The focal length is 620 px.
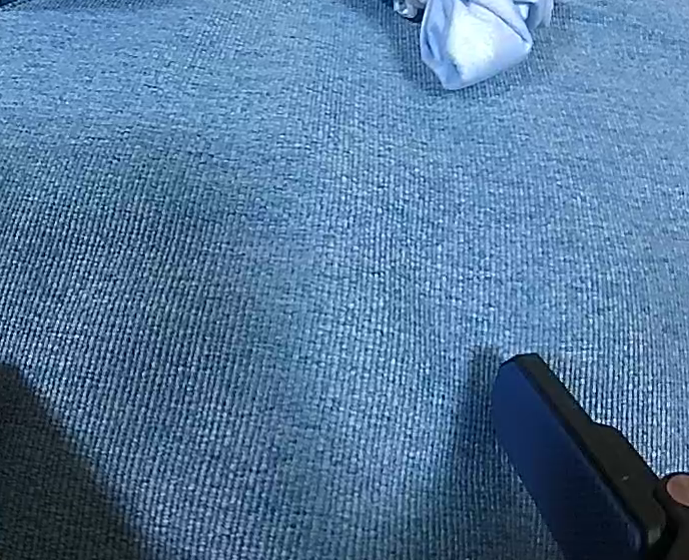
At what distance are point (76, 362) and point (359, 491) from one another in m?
0.056

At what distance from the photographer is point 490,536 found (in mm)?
102

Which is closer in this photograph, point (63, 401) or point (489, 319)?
point (63, 401)

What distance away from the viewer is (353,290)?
123 millimetres

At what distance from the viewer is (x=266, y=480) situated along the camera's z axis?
10.2cm

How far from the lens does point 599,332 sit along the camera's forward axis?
12.5cm

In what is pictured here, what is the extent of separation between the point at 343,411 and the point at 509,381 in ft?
0.099

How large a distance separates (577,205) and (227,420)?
9.4 centimetres

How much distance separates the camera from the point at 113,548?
0.092 meters

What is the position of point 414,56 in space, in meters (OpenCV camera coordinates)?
(0.021, -0.061, 0.164)

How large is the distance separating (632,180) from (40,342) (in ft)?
0.474

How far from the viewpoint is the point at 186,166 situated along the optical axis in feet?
0.432

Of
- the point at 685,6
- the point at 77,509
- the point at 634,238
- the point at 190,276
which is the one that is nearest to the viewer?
the point at 77,509

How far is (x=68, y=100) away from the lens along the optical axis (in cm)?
13.7

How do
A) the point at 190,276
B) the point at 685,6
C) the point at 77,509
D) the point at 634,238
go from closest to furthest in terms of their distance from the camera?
the point at 77,509
the point at 190,276
the point at 634,238
the point at 685,6

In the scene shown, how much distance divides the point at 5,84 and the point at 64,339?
0.252 feet

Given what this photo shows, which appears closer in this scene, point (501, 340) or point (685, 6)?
point (501, 340)

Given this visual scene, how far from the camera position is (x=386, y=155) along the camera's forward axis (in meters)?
0.142

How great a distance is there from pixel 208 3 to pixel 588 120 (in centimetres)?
11.4

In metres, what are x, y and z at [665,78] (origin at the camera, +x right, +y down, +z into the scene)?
(0.107, -0.059, 0.173)

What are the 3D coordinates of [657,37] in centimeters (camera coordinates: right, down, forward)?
(11.4, -7.8, 18.5)

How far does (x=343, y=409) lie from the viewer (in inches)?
4.35
